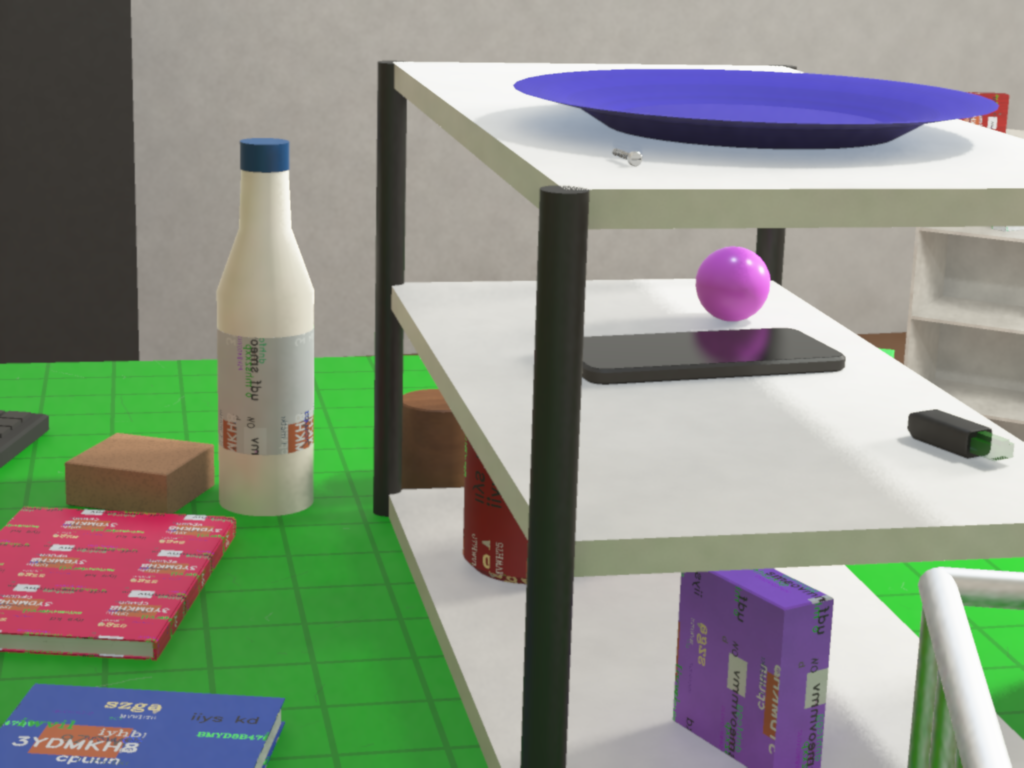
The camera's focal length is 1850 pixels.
The range from the camera to the plug seen at 958,435 is 81.7 cm.
Of the bottle seen at 265,348 and the box seen at 754,665, nearest the camera position is the box.
The depth at point 888,522 is 73.2 cm.
The distance between the lens and point 444,570 is 103.8 cm.
The depth of point 827,726 is 85.9 cm.
